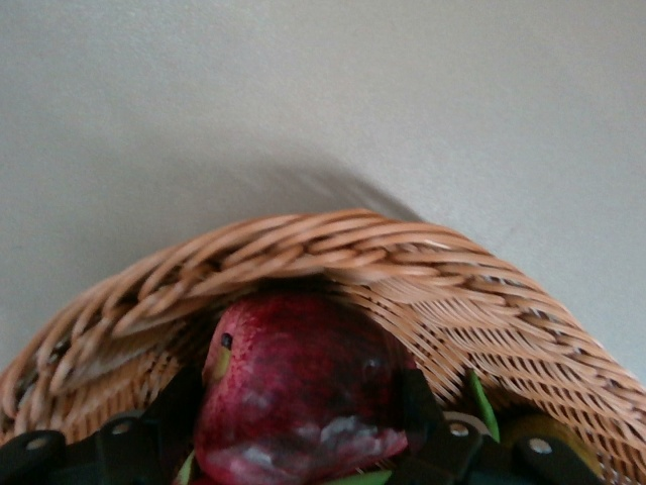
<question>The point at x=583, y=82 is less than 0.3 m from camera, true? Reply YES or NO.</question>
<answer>YES.</answer>
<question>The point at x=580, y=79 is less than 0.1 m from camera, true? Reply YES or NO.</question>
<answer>NO.</answer>
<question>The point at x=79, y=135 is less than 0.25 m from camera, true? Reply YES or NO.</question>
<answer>YES.</answer>
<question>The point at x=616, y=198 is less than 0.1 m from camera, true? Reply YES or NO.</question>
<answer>NO.</answer>
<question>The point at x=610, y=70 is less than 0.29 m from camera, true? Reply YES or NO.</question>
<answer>YES.</answer>
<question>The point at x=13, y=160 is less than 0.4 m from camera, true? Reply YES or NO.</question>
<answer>YES.</answer>
